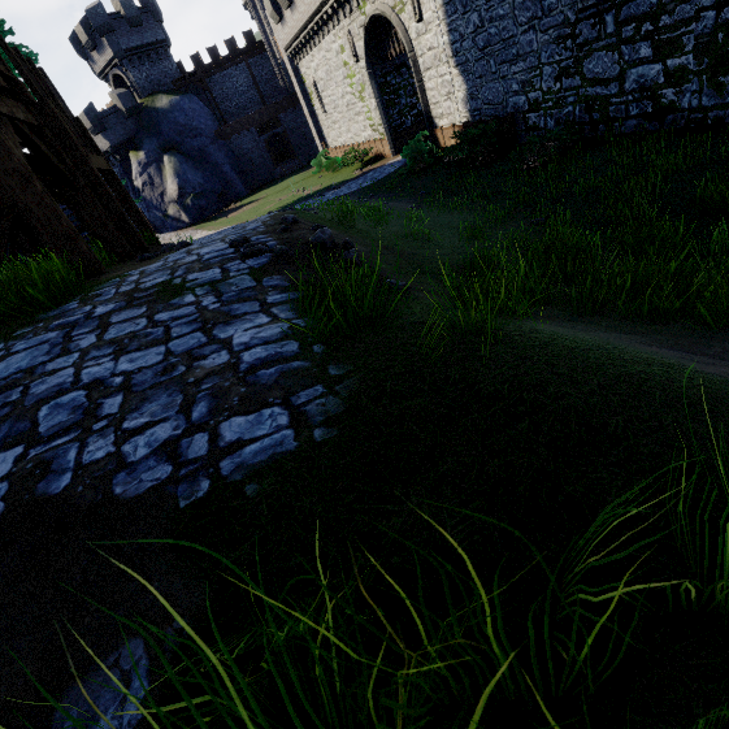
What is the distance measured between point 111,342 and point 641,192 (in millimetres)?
10440

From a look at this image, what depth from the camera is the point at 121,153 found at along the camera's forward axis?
130 feet

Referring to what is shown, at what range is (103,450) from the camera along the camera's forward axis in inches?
82.6

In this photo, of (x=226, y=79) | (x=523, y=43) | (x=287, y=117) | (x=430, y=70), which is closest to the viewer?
(x=523, y=43)

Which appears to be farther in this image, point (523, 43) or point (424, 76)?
point (424, 76)

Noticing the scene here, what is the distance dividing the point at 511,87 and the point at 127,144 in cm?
3765

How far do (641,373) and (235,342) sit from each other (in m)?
2.41

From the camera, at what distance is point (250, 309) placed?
11.0 feet

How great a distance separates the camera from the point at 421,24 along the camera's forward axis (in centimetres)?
1825

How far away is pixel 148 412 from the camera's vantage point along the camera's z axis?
2.29 meters

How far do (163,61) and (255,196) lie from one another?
18.0 metres

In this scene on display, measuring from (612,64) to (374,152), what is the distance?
1796 cm

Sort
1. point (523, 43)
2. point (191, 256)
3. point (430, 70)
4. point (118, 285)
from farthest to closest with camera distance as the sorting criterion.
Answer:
1. point (430, 70)
2. point (523, 43)
3. point (191, 256)
4. point (118, 285)

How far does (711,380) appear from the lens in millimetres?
2293

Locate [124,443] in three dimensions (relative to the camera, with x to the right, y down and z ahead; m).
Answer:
(-1.25, 0.41, 2.11)

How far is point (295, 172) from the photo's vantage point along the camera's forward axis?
39.7 meters

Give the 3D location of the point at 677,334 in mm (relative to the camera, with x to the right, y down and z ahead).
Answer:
(2787, -260, 3817)

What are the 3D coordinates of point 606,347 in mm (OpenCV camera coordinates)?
(1517, -102, 2678)

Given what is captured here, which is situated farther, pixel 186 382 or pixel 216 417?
pixel 186 382

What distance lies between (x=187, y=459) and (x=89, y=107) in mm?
48296

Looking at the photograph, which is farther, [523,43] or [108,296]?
[523,43]

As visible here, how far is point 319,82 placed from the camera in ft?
101

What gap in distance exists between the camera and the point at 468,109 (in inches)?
723
